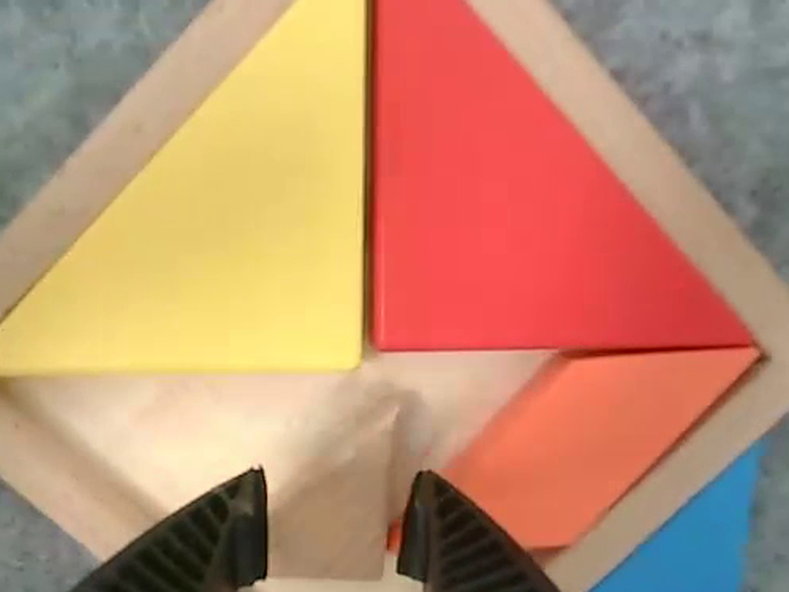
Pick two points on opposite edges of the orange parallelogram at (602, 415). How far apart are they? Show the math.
Real size ≈ 2.6 cm
Edge pixels: (551, 362), (652, 466)
Size in pixels = √((652 - 551)² + (466 - 362)²) = 145 px
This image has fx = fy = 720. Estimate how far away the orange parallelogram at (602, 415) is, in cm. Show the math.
Distance = focal length × real size / size in pixels = 720 × 2.6 / 145 = 12.9 cm
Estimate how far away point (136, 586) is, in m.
0.096
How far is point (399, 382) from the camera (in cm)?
13.6
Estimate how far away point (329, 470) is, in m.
0.135
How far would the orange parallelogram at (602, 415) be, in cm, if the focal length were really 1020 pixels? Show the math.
Distance = focal length × real size / size in pixels = 1020 × 2.6 / 145 = 18.3 cm
